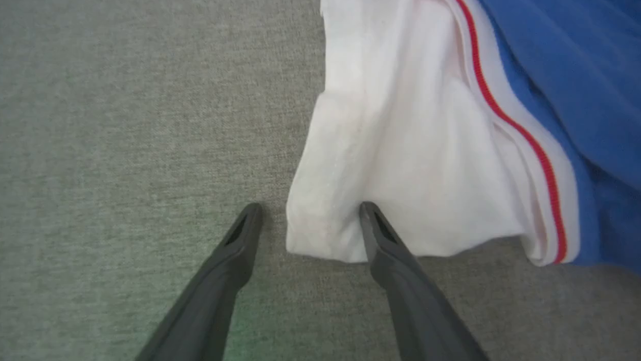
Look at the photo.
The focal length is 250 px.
### What is the range offset of point 84,58 behind point 288,309? Use millimeters.
~27 mm.

### what depth is point 199,151 at
Use millimeters.
~106 mm.

### Tell me the distance from the camera to point 71,100. Use millimeters.
~112 mm.

### Say the depth of point 53,221. Use millimeters.
~96 mm.

